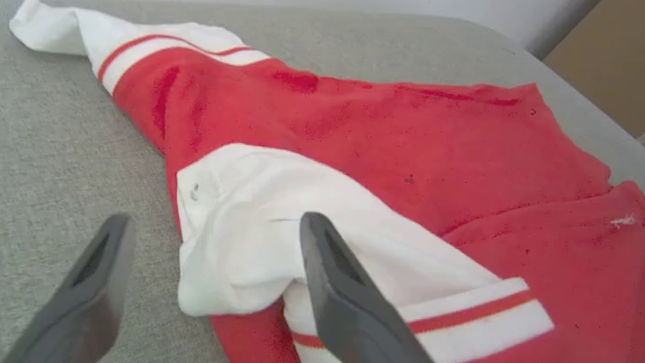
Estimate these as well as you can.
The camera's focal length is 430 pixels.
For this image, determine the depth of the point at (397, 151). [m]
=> Approx. 0.271 metres.
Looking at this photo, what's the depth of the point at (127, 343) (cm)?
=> Approx. 13.5 centimetres.
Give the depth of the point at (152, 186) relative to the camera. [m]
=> Approx. 0.178 metres.
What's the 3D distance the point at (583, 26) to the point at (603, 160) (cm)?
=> Approx. 71.5 centimetres.
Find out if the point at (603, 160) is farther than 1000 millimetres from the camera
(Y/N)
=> N.
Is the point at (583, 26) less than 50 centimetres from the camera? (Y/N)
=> N.
